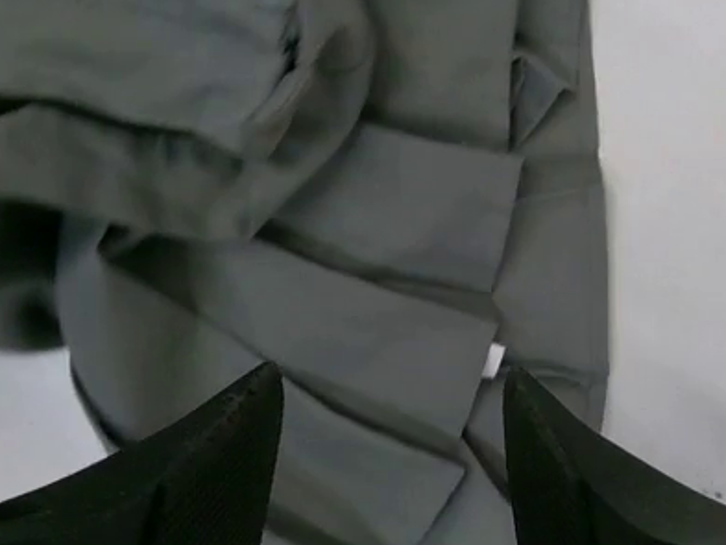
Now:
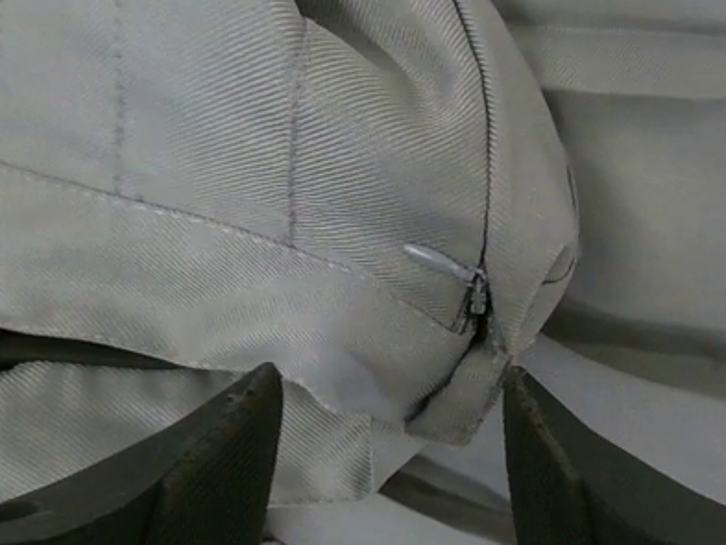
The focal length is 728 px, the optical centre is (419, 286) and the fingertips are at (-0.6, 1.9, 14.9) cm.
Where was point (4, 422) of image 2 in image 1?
[8, 138]
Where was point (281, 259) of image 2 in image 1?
[180, 35]
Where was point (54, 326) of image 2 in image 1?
[39, 93]
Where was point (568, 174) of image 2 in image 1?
[367, 1]
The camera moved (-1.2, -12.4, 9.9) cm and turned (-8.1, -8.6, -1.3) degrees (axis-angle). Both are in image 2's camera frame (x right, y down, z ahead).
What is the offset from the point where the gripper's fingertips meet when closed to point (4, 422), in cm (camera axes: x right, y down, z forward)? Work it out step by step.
Same point in image 1: (8, 138)
Lens distortion: small
With the camera's turn undone = (8, 138) rotated by (8.1, 8.6, 1.3) degrees = (134, 33)
Parallax in y = 33 − 422 = -389 px
Pixels from centre = 33 − 286 = -253 px
Depth = (focal length × move down − pixels from centre × move ahead) ÷ parallax = (728 × (-12.4) − (-253) × 9.9) ÷ (-389) = (-9027.2 − (-2504.7)) ÷ (-389) = -6522.5 ÷ (-389) = 16.8 cm
Right of the camera = (x − centre x) × depth ÷ focal length = (4 − 419) × 16.8 ÷ 728 = -9.6 cm
Down from the camera = (y − centre y) × depth ÷ focal length = (422 − 286) × 16.8 ÷ 728 = 3.1 cm
From the fingertips = (right, down, depth) − fingertips = (-9.6, 3.1, 16.8) − (-0.6, 1.9, 14.9) = (-9.0, 1.2, 1.9) cm
Is that point where the fingertips would close? no
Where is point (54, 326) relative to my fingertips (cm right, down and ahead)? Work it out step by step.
Same point in image 1: (39, 93)
Lens distortion: small
With the camera's turn undone = (39, 93) rotated by (8.1, 8.6, 1.3) degrees = (160, -13)
Parallax in y = -13 − 326 = -339 px
Pixels from centre = -13 − 286 = -299 px
Depth = (focal length × move down − pixels from centre × move ahead) ÷ parallax = (728 × (-12.4) − (-299) × 9.9) ÷ (-339) = (-9027.2 − (-2960.1)) ÷ (-339) = -6067.1 ÷ (-339) = 17.9 cm
Right of the camera = (x − centre x) × depth ÷ focal length = (54 − 419) × 17.9 ÷ 728 = -9.0 cm
Down from the camera = (y − centre y) × depth ÷ focal length = (326 − 286) × 17.9 ÷ 728 = 1.0 cm
From the fingertips = (right, down, depth) − fingertips = (-9.0, 1.0, 17.9) − (-0.6, 1.9, 14.9) = (-8.4, -0.9, 3.0) cm
Is that point where the fingertips would close? no
